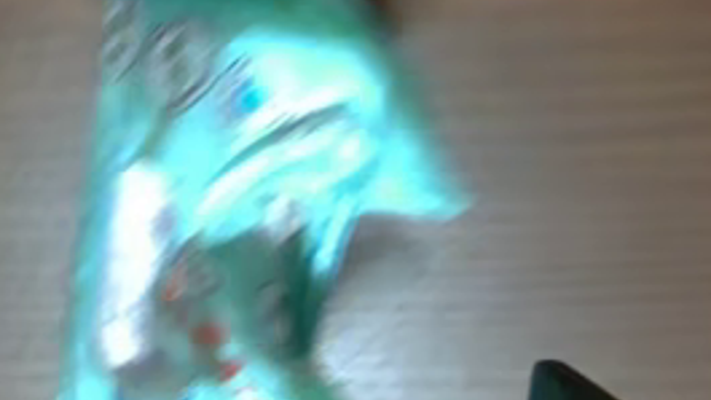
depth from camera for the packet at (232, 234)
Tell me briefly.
Close to 142 mm.
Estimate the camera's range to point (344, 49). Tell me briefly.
Maybe 126 mm.
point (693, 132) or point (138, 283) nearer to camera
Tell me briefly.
Point (138, 283), it seems.
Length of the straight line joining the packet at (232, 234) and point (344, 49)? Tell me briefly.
roughly 37 mm
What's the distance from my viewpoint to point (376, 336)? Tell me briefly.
Approximately 190 mm.
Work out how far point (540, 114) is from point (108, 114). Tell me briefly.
Around 83 mm.
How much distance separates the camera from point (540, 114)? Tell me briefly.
Estimated at 172 mm.
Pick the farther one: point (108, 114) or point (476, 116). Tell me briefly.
Looks like point (476, 116).
